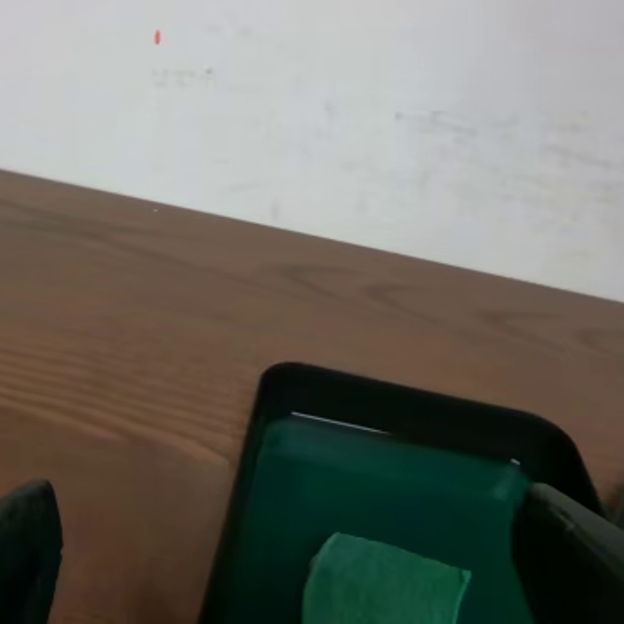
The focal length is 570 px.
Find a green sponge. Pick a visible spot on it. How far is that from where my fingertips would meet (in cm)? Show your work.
Where the fingertips would meet: at (283, 512), depth ~ 9.5 cm
Green sponge: at (375, 583), depth ~ 23.7 cm
Forward = object depth - fingertip depth = 23.7 - 9.5 = 14.2 cm
Right of the fingertips ~ 3.7 cm
Down from the fingertips ~ 8.1 cm
Distance = sqrt(forward**2 + right**2 + down**2) = sqrt(14.2**2 + 3.7**2 + 8.1**2) = 16.8 cm
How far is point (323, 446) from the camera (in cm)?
34.0
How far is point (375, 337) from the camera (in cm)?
46.0
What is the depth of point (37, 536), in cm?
8.8
